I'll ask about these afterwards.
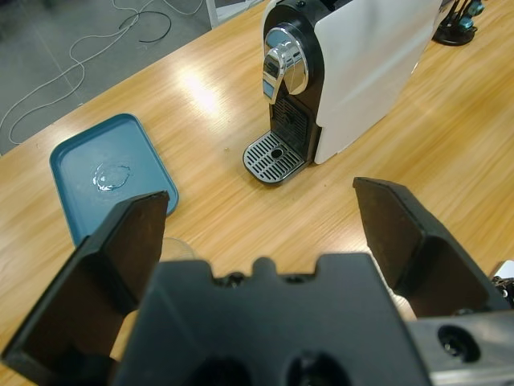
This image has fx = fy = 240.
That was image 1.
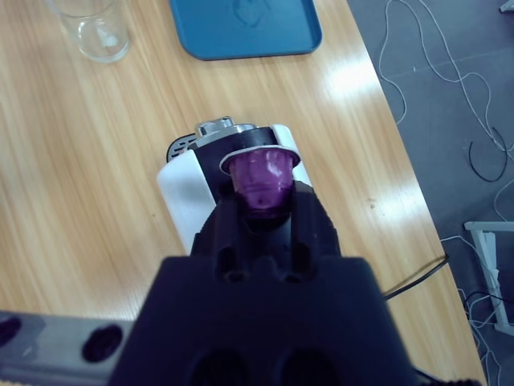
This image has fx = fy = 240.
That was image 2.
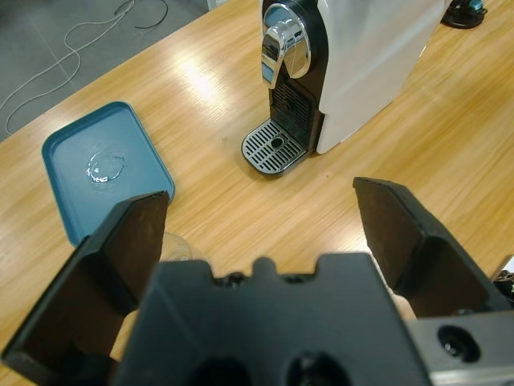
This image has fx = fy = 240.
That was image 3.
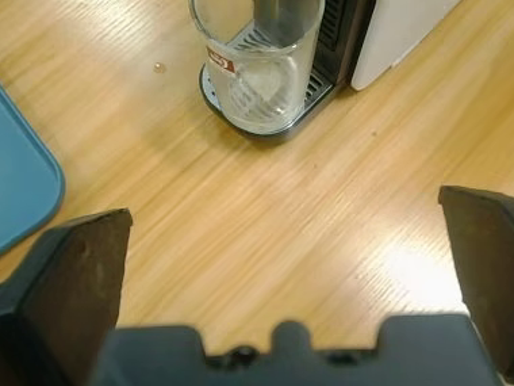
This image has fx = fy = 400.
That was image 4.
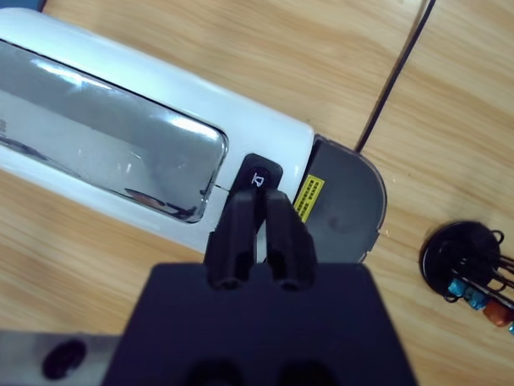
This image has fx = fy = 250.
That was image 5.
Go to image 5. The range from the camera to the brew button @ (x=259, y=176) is 5 inches.
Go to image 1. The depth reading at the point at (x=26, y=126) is 58 inches.
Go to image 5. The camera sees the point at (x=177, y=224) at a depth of 5 inches.
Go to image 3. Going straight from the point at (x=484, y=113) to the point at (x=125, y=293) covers 21 inches.
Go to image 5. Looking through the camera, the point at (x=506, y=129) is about 13 inches away.
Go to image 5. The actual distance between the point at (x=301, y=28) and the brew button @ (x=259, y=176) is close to 11 inches.
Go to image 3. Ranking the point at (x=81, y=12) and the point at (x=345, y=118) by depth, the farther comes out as the point at (x=81, y=12).
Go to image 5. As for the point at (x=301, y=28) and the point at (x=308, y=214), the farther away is the point at (x=301, y=28).
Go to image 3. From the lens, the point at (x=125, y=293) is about 3 inches away.
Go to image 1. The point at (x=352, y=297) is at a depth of 2 inches.
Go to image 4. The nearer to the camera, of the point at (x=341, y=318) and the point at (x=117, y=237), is the point at (x=117, y=237).
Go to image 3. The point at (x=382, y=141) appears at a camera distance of 15 inches.
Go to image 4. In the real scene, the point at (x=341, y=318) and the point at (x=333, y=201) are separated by 3 inches, point to point.
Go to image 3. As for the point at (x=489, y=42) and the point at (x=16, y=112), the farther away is the point at (x=16, y=112).
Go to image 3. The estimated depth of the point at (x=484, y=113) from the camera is 15 inches.
